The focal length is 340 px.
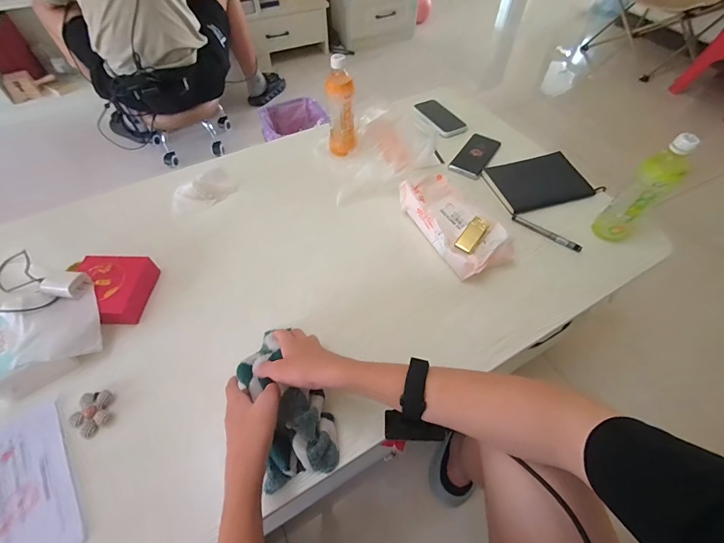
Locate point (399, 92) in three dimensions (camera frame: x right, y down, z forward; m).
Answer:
(0.226, -1.083, 2.064)

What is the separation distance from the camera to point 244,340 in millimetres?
659

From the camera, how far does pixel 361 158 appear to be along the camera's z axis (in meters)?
0.762

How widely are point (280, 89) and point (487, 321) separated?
1.634 meters

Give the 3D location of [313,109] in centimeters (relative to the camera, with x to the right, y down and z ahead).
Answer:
(-18.4, -61.1, 128.9)

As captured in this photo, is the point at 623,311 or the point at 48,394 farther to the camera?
the point at 623,311

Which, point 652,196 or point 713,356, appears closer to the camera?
point 652,196

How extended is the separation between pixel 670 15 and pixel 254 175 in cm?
240.4

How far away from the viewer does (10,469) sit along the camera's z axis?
0.457 meters

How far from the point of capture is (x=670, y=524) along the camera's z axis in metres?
0.242

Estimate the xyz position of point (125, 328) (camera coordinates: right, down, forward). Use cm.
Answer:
(-39.7, 9.6, 57.3)

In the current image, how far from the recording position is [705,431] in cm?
127.8

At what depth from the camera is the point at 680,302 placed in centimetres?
129.6

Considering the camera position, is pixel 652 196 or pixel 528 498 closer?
pixel 528 498

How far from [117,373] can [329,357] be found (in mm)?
368

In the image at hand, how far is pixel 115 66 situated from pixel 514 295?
1.383m

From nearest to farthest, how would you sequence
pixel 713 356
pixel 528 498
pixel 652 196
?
pixel 528 498 < pixel 652 196 < pixel 713 356

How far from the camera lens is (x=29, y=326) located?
20.27 inches

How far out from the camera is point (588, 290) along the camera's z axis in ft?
2.189

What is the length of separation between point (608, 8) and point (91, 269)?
2728mm

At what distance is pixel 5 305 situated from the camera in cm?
52.6

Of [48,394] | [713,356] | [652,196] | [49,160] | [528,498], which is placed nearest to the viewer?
[528,498]

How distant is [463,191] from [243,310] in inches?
21.01
